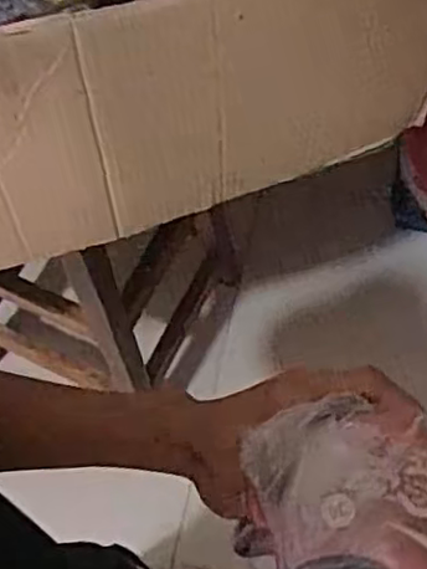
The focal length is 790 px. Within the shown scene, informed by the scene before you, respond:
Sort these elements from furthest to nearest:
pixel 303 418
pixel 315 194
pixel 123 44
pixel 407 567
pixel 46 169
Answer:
1. pixel 315 194
2. pixel 46 169
3. pixel 123 44
4. pixel 303 418
5. pixel 407 567

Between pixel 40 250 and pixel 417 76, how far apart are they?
0.381 metres

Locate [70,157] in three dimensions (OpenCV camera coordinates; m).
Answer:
(-0.117, -0.105, 0.662)

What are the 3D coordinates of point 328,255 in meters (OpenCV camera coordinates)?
(0.257, -0.066, 1.757)

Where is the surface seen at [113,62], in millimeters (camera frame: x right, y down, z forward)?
(-74, -166, 591)

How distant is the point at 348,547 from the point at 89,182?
458mm

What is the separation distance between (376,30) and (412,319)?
3.824 ft

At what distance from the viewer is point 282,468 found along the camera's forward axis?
32.6 centimetres

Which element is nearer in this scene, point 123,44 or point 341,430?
point 341,430

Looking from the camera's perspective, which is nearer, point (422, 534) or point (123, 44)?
point (422, 534)

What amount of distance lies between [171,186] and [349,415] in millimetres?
424

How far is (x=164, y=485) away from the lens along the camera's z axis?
1.444 metres

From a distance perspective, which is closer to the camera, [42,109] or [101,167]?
[42,109]

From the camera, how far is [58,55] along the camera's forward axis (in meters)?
0.575

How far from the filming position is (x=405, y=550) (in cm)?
30.8

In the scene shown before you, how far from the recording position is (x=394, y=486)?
1.024ft

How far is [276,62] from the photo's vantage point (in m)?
0.646

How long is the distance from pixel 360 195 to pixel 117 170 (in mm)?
1057

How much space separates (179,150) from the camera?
685mm

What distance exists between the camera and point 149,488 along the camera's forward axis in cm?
144.5

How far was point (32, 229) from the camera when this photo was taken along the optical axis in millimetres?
727

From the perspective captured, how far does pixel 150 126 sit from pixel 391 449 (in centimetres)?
40.3

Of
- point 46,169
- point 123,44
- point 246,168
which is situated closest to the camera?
point 123,44
